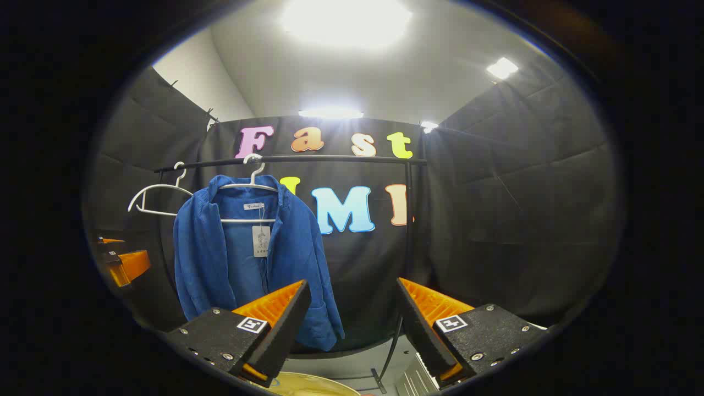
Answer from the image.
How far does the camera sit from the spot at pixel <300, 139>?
113.8 centimetres
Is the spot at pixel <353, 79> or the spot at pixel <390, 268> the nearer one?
The spot at pixel <390, 268>
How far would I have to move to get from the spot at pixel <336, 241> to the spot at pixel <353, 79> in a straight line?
227.8 centimetres
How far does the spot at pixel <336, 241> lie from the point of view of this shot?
96.7 centimetres
